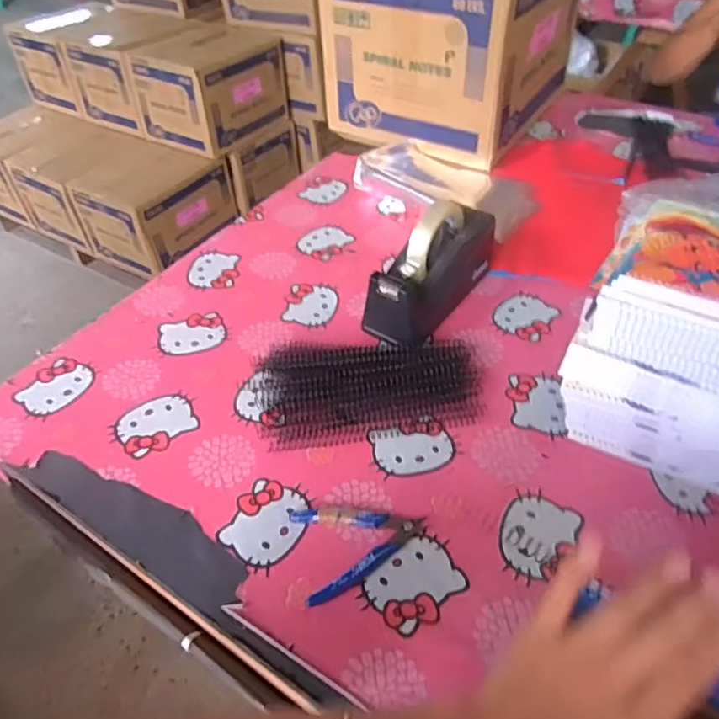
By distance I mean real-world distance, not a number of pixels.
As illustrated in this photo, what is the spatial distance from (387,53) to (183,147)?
52.27 inches

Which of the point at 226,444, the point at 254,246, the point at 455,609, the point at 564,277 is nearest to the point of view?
the point at 455,609

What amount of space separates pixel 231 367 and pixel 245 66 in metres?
1.762

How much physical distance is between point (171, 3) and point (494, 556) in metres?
2.736

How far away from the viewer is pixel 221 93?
2029 millimetres

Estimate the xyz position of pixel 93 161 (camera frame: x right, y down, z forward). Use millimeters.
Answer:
(-978, -732, 2119)

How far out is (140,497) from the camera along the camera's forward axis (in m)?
0.578

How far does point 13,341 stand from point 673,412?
7.462 feet

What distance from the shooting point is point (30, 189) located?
2248mm

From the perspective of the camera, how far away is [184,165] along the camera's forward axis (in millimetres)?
2016

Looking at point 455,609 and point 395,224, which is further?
point 395,224

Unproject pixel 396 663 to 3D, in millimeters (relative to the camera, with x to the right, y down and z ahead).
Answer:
(29, 237, 465)

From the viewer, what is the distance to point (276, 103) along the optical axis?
2.244 m

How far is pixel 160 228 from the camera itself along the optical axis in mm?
1977

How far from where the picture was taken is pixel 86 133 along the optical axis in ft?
7.482

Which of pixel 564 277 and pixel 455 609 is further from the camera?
pixel 564 277

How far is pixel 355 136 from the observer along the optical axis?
111.1 centimetres

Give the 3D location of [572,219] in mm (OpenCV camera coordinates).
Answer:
(309, -204, 824)

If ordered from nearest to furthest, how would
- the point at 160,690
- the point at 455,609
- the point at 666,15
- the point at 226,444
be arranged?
the point at 455,609 → the point at 226,444 → the point at 160,690 → the point at 666,15

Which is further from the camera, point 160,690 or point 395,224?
point 160,690

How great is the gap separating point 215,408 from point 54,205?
2.021 metres

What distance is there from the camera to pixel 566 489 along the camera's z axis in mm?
567

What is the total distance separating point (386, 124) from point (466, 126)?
6.44 inches
